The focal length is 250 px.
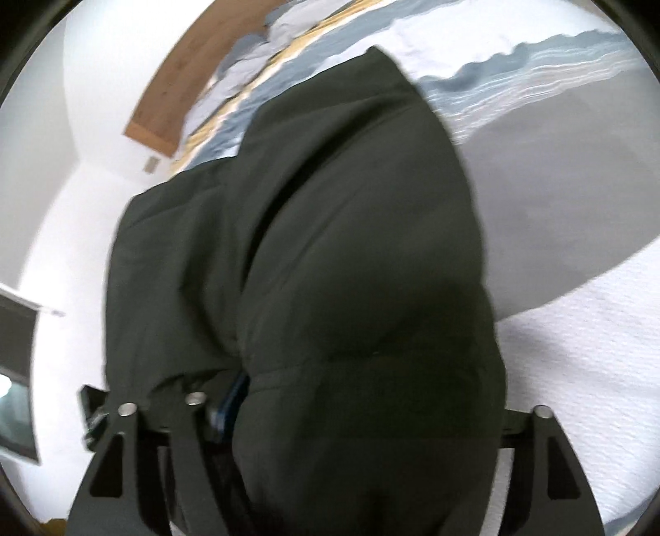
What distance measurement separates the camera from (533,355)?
0.103 m

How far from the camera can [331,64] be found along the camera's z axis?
1.180ft

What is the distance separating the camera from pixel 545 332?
0.334 ft

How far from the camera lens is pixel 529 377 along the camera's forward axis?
99 millimetres

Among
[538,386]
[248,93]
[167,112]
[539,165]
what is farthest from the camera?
[167,112]

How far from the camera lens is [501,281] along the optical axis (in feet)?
0.424

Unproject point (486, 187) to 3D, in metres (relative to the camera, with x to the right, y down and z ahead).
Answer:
(0.105, -0.066, 0.147)

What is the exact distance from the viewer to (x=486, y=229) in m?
0.142

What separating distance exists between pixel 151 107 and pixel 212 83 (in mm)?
502

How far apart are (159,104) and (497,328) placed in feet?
5.829

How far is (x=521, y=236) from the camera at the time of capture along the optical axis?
0.126m

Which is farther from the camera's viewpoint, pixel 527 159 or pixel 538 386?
pixel 527 159

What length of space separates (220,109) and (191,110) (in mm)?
352

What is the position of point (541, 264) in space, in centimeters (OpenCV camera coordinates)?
(12.1, -1.0, 11.4)

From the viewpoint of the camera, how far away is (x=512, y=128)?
0.141 m

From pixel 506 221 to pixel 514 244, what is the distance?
17 mm

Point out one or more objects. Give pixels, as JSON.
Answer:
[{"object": "grey-and-blue striped bedspread", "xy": [557, 174]}]

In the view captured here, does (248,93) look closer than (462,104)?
No
